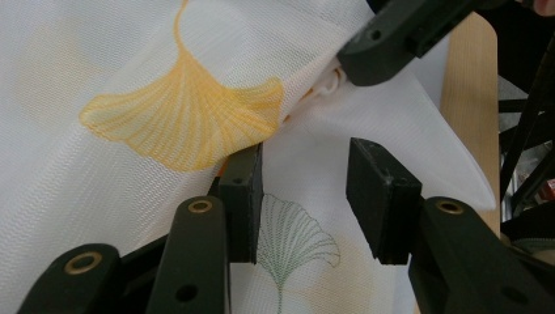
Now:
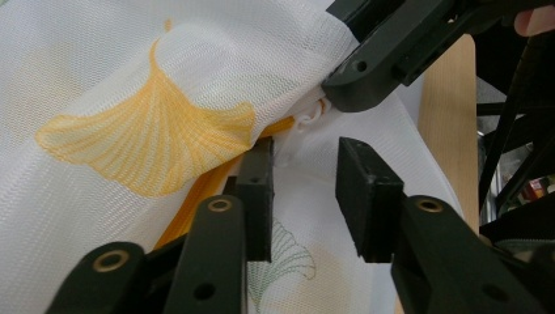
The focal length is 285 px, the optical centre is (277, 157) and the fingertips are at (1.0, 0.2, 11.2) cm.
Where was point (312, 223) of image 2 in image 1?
[336, 210]
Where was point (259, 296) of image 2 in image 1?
[283, 280]
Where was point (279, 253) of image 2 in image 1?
[304, 239]
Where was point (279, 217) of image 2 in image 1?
[302, 203]
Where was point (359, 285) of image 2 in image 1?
[383, 275]
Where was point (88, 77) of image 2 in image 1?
[113, 54]
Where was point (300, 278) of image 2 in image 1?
[324, 265]
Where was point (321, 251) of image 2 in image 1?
[346, 240]
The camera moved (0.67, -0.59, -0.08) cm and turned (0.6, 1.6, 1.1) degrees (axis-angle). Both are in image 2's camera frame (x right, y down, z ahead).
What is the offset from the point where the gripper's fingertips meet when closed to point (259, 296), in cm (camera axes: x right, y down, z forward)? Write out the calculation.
Same point in image 1: (283, 280)
Lens distortion: small
Without the rotation = (283, 280) rotated by (-0.6, -1.6, -1.1) degrees = (277, 283)
Disparity in x = 277 - 259 = 18 px
Pixels from centre = 277 - 277 = 0 px
Depth = (focal length * move right - pixels from centre * move ahead) / disparity = (285 * 0.67 - 0 * (-0.08)) / 18 = (190.95 - 0) / 18 = 190.95 / 18 = 10.6 cm
Right of the camera = (x - centre x) * depth / focal length = (259 - 277) * 10.6 / 285 = -0.7 cm
Down from the camera = (y - centre y) * depth / focal length = (296 - 157) * 10.6 / 285 = 5.2 cm
Offset = (right, down, depth) - fingertips = (-0.7, 5.2, 10.6) - (1.0, 0.2, 11.2) = (-1.7, 5.0, -0.6) cm
Between the fingers? no
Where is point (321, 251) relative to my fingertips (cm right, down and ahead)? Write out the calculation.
Same point in image 1: (346, 240)
Lens distortion: small, but the point shifts too little to triangulate reliably
Estimated depth ≈ 13.9 cm
Right of the camera = (x - centre x) * depth / focal length = (321 - 277) * 13.9 / 285 = 2.1 cm
Down from the camera = (y - centre y) * depth / focal length = (251 - 157) * 13.9 / 285 = 4.6 cm
Offset = (right, down, depth) - fingertips = (2.1, 4.6, 13.9) - (1.0, 0.2, 11.2) = (1.1, 4.4, 2.7) cm
Between the fingers? no
